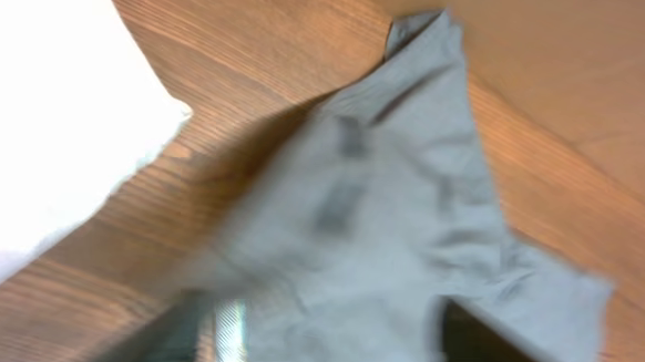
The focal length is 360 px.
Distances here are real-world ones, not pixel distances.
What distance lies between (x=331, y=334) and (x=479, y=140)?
29.7 cm

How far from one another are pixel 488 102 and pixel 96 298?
0.478 meters

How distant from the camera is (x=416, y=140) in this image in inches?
16.39

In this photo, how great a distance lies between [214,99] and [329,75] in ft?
0.405

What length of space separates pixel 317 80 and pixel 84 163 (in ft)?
0.734

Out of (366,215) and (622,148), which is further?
(622,148)

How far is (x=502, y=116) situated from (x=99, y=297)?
491 mm

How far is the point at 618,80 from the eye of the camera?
14.91 inches

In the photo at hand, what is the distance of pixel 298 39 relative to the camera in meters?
0.371

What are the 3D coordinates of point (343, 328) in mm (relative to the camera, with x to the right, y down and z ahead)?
(20, 146, 356)

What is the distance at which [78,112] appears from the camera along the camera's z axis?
24.9cm

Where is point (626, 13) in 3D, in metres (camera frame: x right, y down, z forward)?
(0.264, -0.145, 0.308)

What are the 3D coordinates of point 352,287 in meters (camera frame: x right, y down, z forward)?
(0.031, 0.107, 0.363)

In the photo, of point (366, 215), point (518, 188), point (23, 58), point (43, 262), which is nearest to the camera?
point (23, 58)

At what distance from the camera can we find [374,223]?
0.382 metres

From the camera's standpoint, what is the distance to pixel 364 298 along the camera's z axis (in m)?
0.368

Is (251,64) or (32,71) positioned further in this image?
(251,64)

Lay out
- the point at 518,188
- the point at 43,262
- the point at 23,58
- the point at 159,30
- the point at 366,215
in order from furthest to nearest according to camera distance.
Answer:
the point at 518,188 > the point at 366,215 > the point at 159,30 > the point at 43,262 > the point at 23,58

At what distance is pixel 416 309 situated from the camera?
0.392 meters

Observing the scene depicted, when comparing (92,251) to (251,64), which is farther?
(251,64)

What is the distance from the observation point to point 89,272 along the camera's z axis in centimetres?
27.9

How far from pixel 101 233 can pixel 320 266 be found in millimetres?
191

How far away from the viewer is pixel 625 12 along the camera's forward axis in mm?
307
